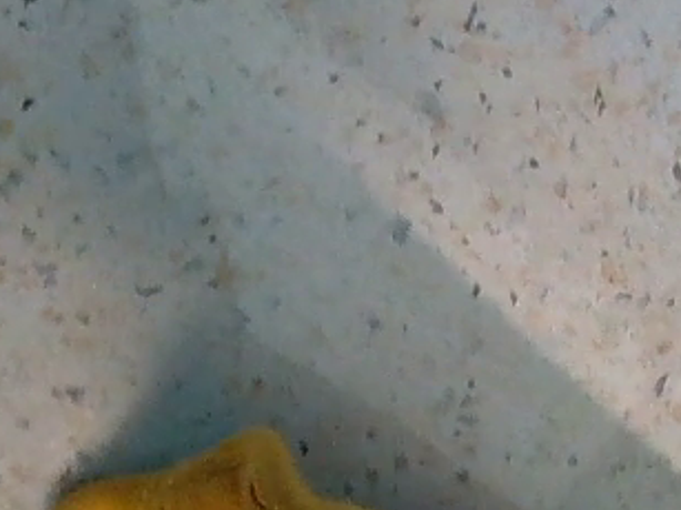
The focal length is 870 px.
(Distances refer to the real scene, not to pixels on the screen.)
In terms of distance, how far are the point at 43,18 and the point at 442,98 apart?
0.06m

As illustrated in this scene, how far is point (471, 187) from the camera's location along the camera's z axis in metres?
0.14

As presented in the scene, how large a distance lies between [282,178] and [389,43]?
0.083 ft

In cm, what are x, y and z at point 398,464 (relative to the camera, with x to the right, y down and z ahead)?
(0.9, 3.4, 14.2)

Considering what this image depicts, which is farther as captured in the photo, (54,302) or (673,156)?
(673,156)

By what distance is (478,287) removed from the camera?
140mm

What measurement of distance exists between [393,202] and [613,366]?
52mm

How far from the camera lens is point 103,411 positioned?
12.4cm

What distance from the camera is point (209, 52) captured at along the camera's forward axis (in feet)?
0.39

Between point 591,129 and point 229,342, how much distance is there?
0.220 feet

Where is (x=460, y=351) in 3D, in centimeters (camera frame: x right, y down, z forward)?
(1.9, 1.6, 14.1)

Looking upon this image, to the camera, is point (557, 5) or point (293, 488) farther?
point (557, 5)

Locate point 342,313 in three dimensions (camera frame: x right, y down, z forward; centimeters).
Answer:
(0.0, 0.9, 13.3)

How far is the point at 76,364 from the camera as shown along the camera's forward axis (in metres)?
0.12

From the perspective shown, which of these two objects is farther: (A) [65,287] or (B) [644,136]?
(B) [644,136]

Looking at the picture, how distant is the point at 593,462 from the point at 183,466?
7.5cm

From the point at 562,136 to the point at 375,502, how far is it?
67 mm

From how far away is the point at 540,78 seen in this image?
136mm

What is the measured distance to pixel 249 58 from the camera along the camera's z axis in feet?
0.40

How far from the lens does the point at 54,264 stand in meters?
0.12

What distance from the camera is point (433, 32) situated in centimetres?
12.8
